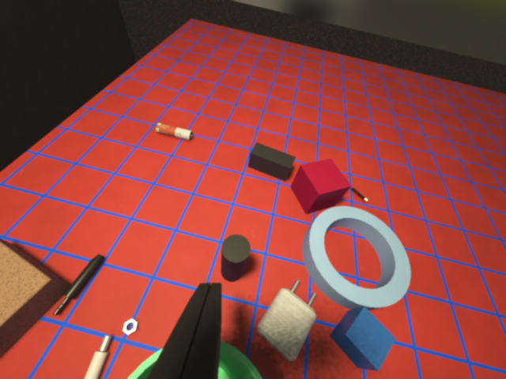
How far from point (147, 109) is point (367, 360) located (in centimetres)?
41.1

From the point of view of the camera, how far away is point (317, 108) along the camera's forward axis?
0.42 m

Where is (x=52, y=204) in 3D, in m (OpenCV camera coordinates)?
(-0.220, 0.016, 0.238)

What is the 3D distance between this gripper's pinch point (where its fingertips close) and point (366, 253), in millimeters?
208

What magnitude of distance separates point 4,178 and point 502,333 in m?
0.56

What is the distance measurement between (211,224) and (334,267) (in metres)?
0.14

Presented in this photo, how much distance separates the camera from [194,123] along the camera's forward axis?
346 millimetres

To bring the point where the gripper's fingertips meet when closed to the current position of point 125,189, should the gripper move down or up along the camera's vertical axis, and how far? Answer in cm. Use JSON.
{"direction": "up", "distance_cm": 5.3}

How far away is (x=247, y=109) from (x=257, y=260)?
267 millimetres

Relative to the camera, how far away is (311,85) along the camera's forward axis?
467mm

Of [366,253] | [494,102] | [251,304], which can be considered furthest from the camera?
[494,102]

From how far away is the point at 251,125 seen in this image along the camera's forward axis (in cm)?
36.1

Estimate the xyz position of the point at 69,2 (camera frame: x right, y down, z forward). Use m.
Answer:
(-0.413, -0.421, 0.486)

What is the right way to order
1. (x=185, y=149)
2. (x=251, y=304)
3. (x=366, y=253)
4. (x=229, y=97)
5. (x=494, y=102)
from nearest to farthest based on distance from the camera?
(x=251, y=304) < (x=366, y=253) < (x=185, y=149) < (x=229, y=97) < (x=494, y=102)

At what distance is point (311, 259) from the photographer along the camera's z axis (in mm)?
218

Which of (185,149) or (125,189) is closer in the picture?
(125,189)

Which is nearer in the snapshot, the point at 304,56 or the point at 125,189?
the point at 125,189

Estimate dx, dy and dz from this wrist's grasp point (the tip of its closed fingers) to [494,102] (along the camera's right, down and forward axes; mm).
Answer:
(622, -269, 423)

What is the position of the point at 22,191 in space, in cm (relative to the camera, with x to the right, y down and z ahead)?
(-25.7, 0.2, 24.2)

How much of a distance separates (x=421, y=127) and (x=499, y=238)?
0.762 ft

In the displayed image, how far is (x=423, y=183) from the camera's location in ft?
1.10

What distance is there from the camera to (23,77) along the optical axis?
43.9 centimetres

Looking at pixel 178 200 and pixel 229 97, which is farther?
pixel 229 97

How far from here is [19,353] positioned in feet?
0.54

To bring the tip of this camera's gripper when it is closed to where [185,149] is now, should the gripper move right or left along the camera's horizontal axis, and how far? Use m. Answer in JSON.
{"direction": "left", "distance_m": 0.075}

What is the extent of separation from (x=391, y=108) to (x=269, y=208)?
0.38m

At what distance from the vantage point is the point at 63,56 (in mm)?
504
